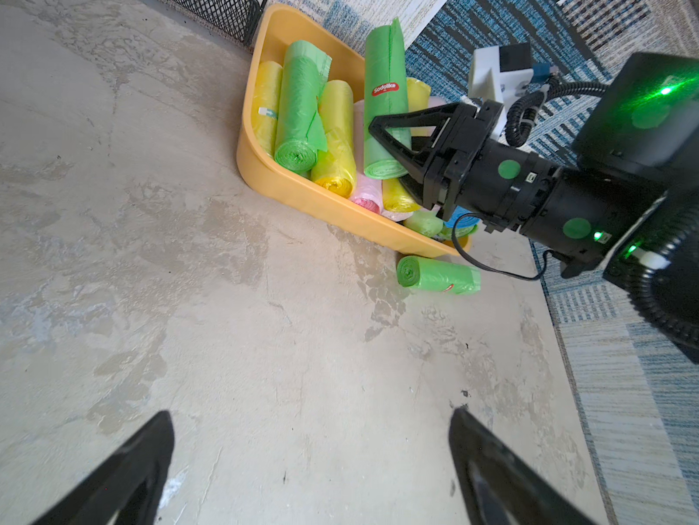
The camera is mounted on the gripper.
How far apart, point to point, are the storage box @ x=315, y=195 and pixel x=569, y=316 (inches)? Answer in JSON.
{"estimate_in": 27.4}
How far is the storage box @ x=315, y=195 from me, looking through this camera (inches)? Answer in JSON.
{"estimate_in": 11.5}
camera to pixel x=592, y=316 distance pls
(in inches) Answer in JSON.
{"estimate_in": 27.4}
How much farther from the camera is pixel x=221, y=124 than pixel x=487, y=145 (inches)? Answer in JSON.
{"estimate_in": 3.0}
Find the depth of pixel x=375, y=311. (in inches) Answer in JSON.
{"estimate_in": 15.0}
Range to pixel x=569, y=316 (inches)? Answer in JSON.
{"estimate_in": 28.5}
